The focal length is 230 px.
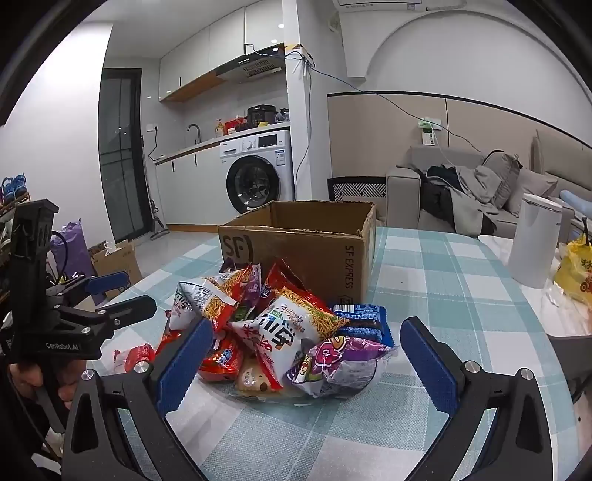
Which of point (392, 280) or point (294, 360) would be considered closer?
point (294, 360)

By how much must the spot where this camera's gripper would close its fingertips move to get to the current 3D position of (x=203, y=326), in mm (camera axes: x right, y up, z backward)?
(-52, 1, 28)

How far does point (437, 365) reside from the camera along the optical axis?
0.216ft

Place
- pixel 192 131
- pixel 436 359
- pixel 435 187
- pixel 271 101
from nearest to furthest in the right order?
pixel 436 359
pixel 435 187
pixel 271 101
pixel 192 131

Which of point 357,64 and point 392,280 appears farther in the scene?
point 357,64

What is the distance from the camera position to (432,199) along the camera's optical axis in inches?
45.86

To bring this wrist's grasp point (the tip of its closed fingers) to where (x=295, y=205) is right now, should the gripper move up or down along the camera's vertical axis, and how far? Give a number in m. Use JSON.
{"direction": "up", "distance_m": 0.136}

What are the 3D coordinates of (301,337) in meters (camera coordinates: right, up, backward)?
(-0.004, -0.072, -0.189)

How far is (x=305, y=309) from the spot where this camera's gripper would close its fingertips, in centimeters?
7.5

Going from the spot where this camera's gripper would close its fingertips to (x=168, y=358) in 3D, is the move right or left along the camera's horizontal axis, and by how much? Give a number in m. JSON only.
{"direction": "left", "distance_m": 0.055}

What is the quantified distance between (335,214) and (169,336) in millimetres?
339

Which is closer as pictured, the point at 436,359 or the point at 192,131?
the point at 436,359

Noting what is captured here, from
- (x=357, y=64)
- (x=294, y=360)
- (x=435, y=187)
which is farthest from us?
(x=357, y=64)

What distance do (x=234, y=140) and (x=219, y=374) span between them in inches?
76.69

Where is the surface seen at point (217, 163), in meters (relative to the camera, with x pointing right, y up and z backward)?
(-0.866, 0.896, -1.949)

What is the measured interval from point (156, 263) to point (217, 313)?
79.60 inches

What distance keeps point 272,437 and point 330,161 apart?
224.2 cm

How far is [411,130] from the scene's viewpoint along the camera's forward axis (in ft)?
5.605

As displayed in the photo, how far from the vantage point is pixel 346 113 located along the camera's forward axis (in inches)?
73.14

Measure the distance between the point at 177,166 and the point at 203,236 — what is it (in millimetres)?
908

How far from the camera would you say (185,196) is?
228.8cm

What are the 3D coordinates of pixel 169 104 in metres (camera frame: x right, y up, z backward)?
(-1.862, 2.049, -2.145)

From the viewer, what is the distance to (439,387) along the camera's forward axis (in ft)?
0.203

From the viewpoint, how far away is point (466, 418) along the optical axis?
0.039 meters

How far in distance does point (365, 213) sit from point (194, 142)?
300.6 centimetres

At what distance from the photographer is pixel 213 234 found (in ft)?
7.592

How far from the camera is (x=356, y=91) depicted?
5.650 ft
